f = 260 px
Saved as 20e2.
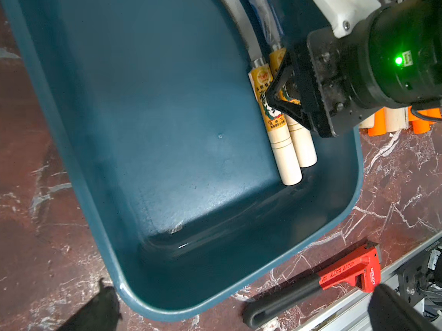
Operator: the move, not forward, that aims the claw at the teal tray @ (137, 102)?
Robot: left by 94 millimeters and up by 22 millimeters
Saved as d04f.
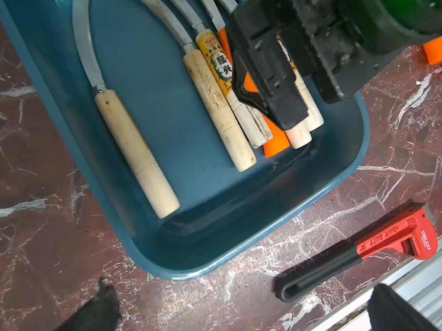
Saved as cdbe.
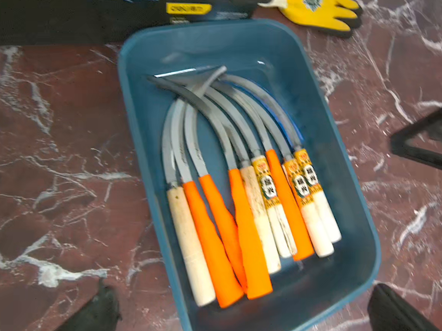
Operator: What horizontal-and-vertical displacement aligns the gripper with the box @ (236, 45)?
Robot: left by 10 millimeters and up by 47 millimeters
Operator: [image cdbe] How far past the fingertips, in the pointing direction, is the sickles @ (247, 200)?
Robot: ~209 millimeters
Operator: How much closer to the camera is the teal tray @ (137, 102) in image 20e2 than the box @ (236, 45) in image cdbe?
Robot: 152 millimeters
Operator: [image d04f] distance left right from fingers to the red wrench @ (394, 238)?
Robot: right by 186 millimeters
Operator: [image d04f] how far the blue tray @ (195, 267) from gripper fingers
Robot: ~121 millimeters
